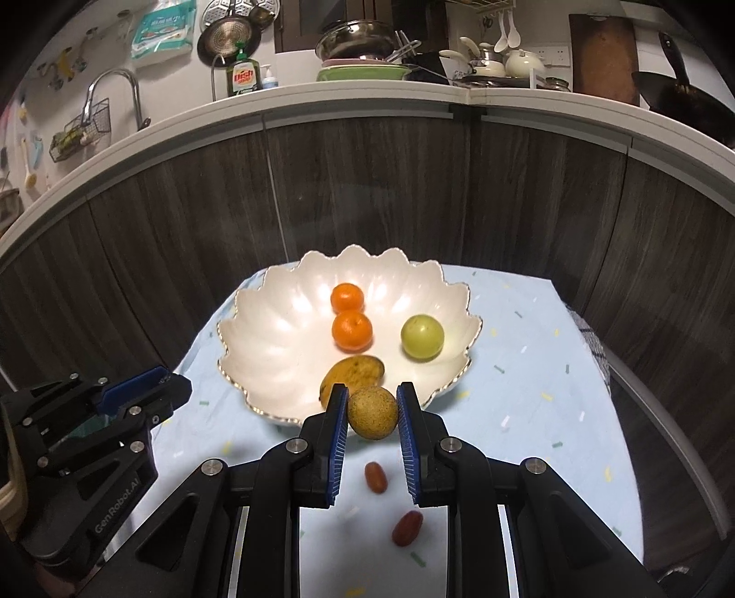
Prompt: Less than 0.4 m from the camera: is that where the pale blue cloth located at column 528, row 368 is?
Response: yep

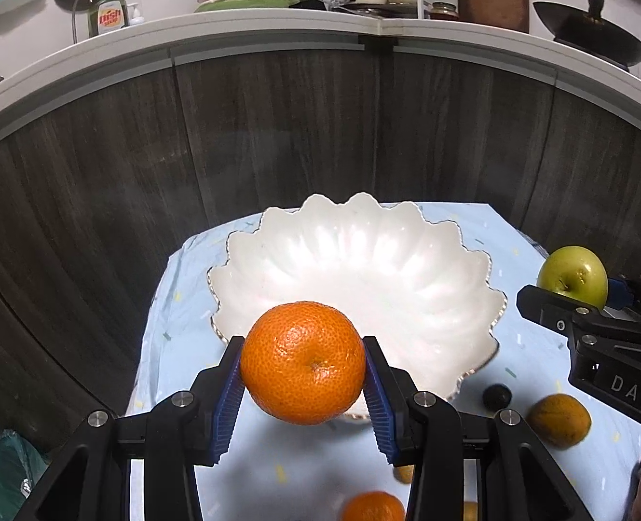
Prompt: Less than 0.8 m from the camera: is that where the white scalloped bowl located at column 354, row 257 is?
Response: yep

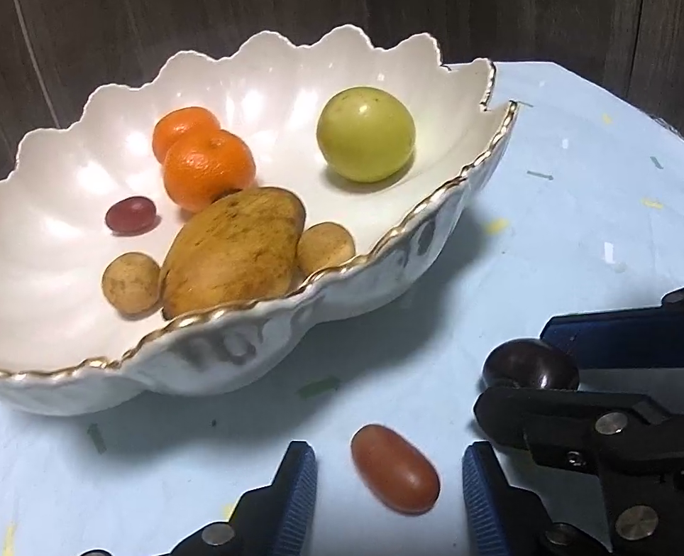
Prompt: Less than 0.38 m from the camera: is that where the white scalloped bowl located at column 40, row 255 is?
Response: yep

